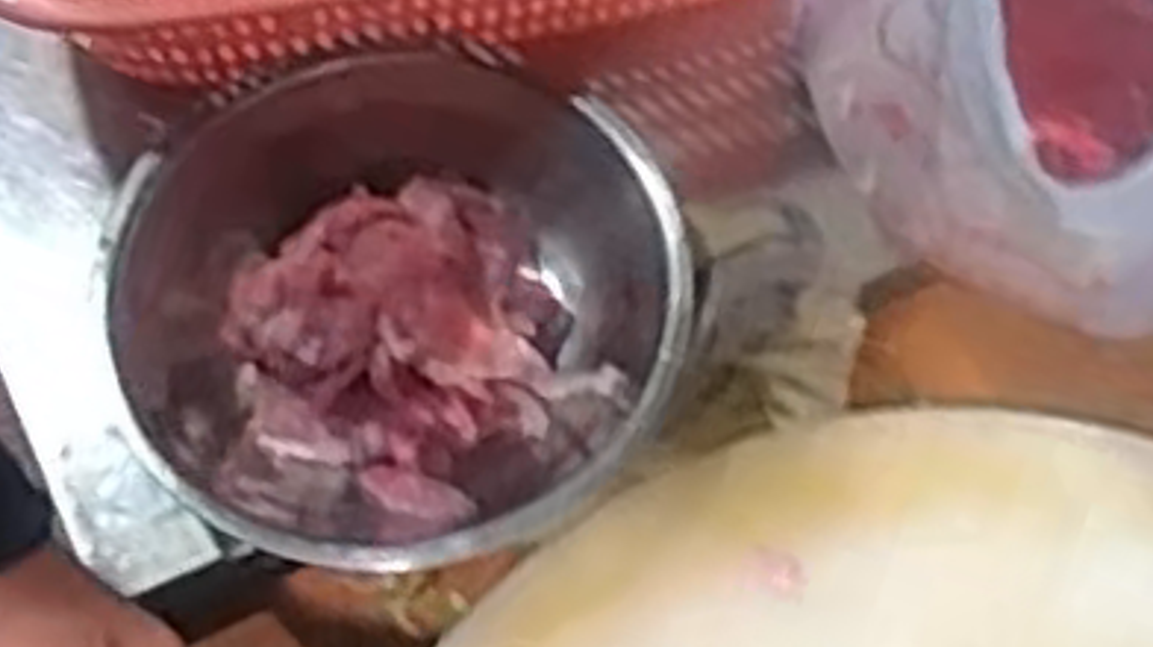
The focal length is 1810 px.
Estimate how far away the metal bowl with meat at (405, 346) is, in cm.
60.4
